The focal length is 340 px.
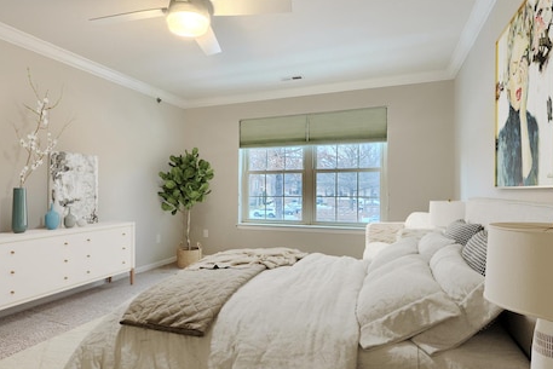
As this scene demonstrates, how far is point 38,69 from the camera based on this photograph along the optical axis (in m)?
3.25

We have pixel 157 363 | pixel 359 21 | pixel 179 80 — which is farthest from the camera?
pixel 179 80

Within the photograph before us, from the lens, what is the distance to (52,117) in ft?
11.1

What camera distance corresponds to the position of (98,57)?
3.68 metres

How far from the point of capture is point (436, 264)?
5.80ft

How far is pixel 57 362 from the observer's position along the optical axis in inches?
83.4

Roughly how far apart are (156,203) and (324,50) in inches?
124

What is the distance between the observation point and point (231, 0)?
7.38ft

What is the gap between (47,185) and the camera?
3.34 m

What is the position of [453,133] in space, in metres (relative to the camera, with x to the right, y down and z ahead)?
(2.15, -0.62, 4.44)

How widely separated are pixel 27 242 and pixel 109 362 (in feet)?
5.60

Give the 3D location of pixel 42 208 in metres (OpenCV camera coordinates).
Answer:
(-2.40, 0.25, 3.29)

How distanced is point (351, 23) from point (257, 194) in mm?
2968

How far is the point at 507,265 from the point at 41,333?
10.3ft

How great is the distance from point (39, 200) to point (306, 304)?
3024 mm

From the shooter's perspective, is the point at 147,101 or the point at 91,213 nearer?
the point at 91,213

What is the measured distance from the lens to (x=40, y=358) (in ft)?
7.04

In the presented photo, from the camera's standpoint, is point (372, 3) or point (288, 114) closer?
point (372, 3)

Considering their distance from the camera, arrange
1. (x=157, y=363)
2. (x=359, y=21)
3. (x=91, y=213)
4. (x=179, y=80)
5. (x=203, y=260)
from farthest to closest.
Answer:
(x=179, y=80) → (x=91, y=213) → (x=359, y=21) → (x=203, y=260) → (x=157, y=363)

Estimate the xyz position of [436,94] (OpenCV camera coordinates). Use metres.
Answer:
(1.99, -1.12, 4.53)

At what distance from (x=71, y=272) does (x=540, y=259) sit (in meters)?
3.51

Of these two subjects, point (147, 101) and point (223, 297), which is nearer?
point (223, 297)

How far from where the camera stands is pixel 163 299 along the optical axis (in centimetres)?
172
